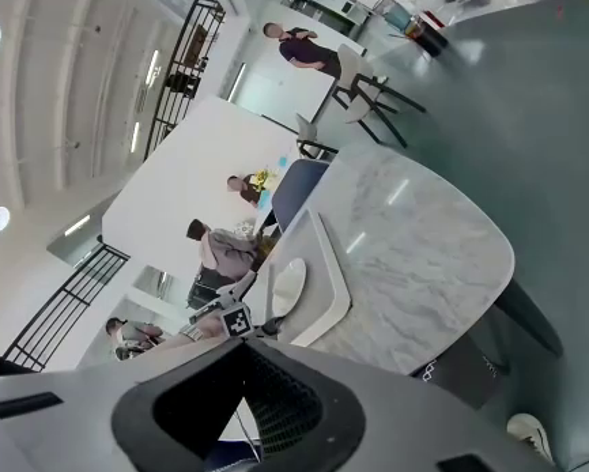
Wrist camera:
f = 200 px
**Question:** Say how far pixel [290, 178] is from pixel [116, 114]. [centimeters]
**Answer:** 721.2 centimeters

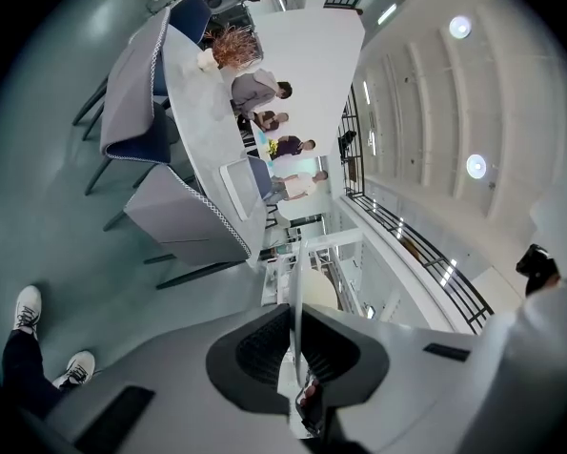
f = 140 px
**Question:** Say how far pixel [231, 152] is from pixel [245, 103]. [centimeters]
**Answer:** 116.0 centimeters

